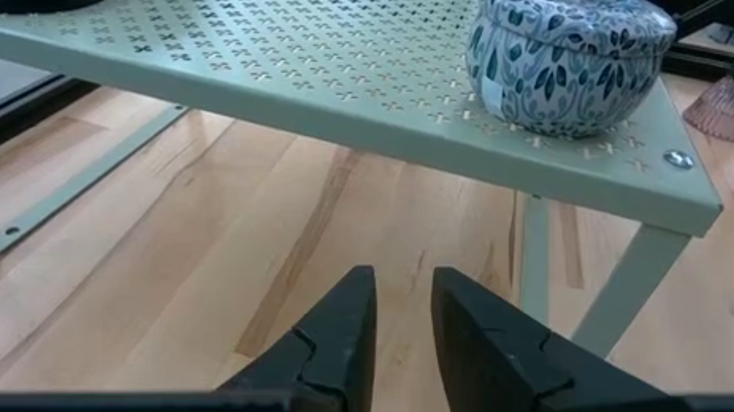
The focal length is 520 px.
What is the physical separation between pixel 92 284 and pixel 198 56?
0.462ft

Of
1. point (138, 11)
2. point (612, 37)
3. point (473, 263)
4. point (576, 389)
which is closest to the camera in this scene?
point (576, 389)

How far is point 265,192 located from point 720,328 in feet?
0.851

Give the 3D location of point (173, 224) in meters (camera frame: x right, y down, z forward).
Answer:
(-0.108, 0.010, 0.285)

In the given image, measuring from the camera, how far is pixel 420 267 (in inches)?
10.95

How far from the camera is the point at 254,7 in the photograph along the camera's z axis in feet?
0.740

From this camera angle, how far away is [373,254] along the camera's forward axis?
28.1 centimetres

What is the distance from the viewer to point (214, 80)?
0.161 metres

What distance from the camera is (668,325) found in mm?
264

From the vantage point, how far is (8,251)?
0.262 metres

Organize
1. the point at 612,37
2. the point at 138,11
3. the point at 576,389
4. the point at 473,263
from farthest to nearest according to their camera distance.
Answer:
the point at 473,263 → the point at 138,11 → the point at 612,37 → the point at 576,389

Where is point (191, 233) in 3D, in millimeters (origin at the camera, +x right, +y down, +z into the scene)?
(-97, 15, 281)

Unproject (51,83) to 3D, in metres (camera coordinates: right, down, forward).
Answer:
(-0.238, -0.093, 0.379)

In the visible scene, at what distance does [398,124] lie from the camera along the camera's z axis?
0.150m

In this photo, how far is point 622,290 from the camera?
16.0cm

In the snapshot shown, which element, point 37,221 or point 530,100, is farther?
point 37,221

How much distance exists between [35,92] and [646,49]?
392 mm

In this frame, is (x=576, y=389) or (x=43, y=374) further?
(x=43, y=374)

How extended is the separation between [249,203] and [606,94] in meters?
0.214

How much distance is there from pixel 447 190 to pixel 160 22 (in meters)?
0.206

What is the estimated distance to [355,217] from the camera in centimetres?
30.4

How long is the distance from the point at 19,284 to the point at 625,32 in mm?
275

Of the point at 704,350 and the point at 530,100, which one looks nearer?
the point at 530,100
